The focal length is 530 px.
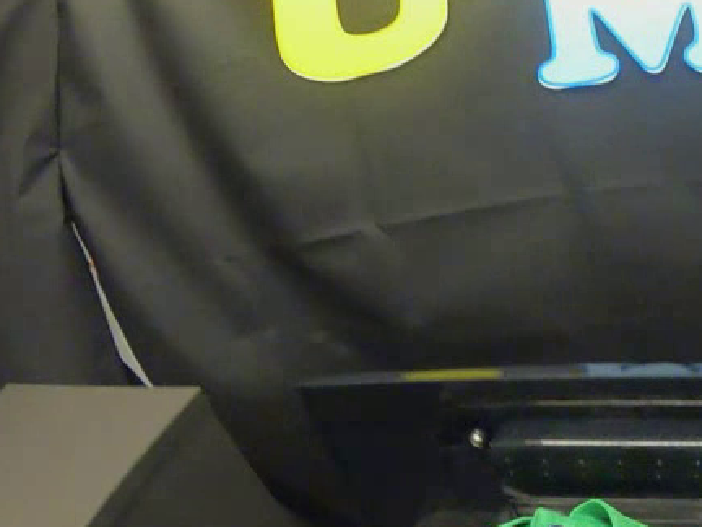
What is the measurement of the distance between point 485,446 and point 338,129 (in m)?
0.693

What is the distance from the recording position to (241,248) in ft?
3.129

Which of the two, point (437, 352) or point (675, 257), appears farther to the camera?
point (437, 352)

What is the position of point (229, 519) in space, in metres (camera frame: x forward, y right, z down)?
(0.327, -0.099, 0.189)

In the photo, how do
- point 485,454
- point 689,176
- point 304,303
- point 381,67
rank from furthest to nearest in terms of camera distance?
point 304,303
point 381,67
point 689,176
point 485,454

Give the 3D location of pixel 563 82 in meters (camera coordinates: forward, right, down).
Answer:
(0.696, 0.273, -0.315)

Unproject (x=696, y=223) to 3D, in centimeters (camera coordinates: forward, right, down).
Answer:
(66.4, 49.1, -9.0)

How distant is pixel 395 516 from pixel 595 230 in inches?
23.16

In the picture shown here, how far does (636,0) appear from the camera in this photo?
0.612 m

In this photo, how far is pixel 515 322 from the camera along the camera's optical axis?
0.821m

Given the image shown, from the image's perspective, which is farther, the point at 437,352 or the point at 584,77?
the point at 437,352

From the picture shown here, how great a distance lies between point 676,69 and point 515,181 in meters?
0.309

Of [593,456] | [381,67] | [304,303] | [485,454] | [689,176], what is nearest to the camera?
[593,456]

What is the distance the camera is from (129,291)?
1.018 metres

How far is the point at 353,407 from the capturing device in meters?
0.291

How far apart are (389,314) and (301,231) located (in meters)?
0.223

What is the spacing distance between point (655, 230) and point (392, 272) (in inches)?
16.66

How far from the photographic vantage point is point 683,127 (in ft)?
2.090

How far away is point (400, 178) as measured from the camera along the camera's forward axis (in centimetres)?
83.4

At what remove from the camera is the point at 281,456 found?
42.33 inches

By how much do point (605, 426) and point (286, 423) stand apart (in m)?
0.902

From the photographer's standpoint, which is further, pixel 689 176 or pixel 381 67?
pixel 381 67

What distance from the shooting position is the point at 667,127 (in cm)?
64.8
